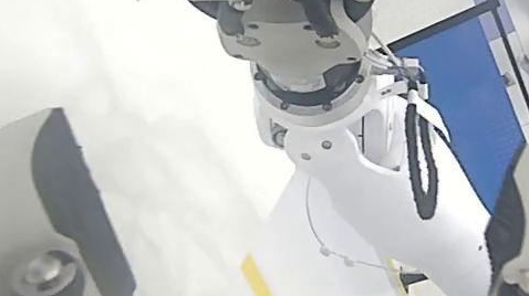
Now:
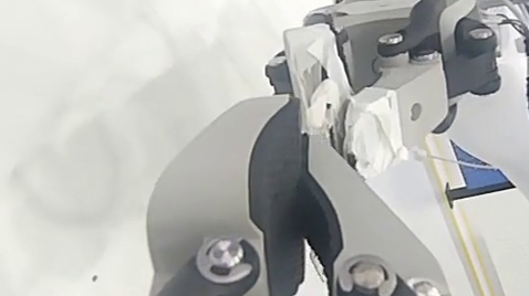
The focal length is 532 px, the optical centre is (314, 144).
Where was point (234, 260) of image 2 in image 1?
moved
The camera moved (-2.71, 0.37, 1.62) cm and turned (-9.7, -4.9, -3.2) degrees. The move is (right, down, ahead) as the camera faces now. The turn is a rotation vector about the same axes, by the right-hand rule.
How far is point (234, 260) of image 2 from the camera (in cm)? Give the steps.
In image 1: it moved, so can't triangulate
Depth by eye ≈ 9.0 cm
